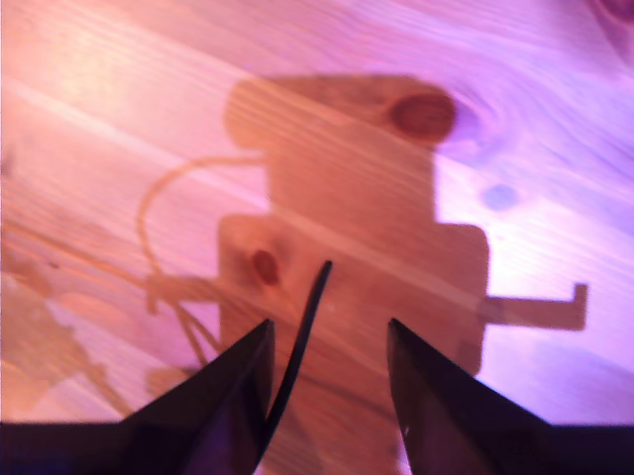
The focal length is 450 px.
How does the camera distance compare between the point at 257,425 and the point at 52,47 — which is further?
the point at 52,47

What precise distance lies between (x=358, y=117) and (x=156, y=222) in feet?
0.347

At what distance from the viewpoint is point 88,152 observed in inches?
8.50

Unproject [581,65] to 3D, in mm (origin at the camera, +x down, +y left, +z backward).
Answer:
(-66, -98, -171)

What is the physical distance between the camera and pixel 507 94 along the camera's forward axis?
0.581ft

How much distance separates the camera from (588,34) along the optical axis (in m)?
0.170

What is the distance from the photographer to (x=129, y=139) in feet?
0.692

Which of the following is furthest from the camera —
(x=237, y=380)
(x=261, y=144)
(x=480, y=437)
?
(x=261, y=144)

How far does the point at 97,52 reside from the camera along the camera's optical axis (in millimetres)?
210

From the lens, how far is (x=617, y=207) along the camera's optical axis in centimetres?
17.3

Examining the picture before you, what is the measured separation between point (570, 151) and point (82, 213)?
21.9 cm

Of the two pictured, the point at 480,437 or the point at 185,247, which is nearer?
the point at 480,437

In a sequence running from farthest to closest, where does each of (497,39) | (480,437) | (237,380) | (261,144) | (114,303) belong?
(114,303)
(261,144)
(497,39)
(237,380)
(480,437)

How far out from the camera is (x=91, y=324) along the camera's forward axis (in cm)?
22.4

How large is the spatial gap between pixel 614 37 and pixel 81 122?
0.231 meters

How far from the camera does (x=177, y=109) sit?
0.205 m

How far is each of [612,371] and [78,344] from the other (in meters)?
0.243

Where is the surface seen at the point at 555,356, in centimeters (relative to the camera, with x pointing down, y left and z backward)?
(4.7, -9.4, -18.2)

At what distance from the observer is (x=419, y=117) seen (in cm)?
18.4

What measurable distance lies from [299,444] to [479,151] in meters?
0.152

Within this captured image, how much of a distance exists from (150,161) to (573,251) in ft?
0.613

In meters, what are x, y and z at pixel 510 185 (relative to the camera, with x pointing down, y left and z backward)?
(-0.022, -0.075, -0.180)

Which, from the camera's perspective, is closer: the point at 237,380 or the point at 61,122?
the point at 237,380
